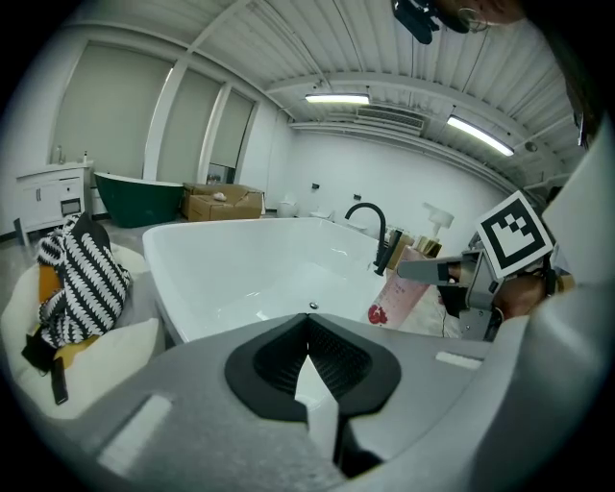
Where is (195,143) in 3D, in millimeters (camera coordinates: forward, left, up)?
(1969, 2028, 1843)

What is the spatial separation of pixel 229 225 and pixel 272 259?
0.422 m

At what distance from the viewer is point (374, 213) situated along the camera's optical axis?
3198mm

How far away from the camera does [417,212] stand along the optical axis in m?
2.750

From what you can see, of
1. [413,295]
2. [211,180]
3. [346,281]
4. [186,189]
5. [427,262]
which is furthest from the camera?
[211,180]

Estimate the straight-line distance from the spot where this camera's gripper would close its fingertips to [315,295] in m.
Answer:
1.024

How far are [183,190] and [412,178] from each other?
433.3 cm

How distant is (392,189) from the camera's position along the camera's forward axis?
114.76 inches

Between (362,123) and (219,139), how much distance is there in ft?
9.716

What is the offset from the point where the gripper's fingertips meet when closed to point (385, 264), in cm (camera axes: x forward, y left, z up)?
(43.4, -31.2, -3.0)

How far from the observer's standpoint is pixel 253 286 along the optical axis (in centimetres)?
87.6

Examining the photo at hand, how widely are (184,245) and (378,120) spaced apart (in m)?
3.526

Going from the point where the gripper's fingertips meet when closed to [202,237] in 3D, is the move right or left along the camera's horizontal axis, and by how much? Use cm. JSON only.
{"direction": "left", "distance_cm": 44.8}

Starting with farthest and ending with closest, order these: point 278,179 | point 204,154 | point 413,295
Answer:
1. point 278,179
2. point 204,154
3. point 413,295

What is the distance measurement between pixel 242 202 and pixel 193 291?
135.4cm

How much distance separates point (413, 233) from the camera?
2.859 meters

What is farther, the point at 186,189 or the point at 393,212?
the point at 393,212

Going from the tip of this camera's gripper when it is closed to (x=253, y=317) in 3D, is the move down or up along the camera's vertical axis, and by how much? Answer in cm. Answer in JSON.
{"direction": "down", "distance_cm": 35.3}

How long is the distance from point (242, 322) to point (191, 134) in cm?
313.8

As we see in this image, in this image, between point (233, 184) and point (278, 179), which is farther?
point (278, 179)

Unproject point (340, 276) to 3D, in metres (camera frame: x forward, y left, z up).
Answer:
(1.443, -0.347, -0.327)

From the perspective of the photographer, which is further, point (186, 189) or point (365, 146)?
point (365, 146)

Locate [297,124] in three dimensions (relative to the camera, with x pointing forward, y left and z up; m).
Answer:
(3.148, 0.234, 3.098)

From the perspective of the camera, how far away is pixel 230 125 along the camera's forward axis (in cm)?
230.8

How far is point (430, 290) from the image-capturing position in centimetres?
200.8

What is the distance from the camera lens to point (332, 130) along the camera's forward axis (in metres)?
3.142

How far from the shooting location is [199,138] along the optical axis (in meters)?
1.975
